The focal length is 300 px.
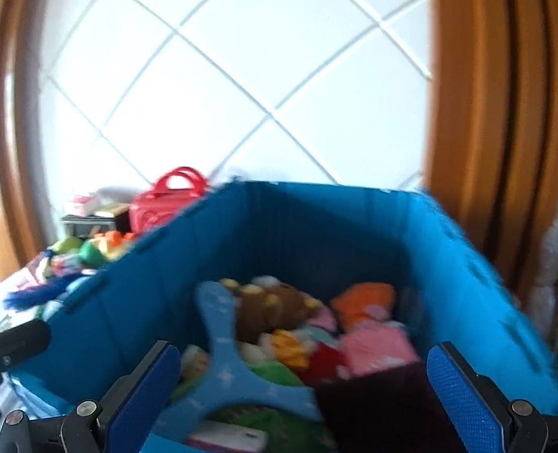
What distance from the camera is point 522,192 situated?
59.6 centimetres

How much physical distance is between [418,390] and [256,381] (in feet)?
0.595

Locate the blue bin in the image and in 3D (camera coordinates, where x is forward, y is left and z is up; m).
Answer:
[408,264], at (0.518, -0.239, -0.068)

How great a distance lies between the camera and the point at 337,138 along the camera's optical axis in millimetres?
739

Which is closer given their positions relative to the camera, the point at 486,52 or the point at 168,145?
the point at 486,52

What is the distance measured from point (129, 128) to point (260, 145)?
0.458 metres

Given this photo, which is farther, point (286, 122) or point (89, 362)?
point (286, 122)

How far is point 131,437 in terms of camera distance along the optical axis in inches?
2.52

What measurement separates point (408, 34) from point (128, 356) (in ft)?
2.787

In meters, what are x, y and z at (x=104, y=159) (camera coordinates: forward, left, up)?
(0.923, 0.623, 0.248)

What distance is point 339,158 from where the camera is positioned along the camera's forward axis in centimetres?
75.7

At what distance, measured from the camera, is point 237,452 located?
0.244 m

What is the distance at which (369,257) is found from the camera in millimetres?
604

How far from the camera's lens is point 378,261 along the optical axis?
0.600 m

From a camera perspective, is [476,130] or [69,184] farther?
[69,184]

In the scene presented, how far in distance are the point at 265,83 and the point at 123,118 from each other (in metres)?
0.490

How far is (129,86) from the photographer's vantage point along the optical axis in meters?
0.813

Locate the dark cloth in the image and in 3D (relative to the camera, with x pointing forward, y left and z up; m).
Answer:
(388,424), at (0.230, -0.103, -0.192)

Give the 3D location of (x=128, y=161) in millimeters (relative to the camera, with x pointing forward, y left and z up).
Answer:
(903, 508, 224)
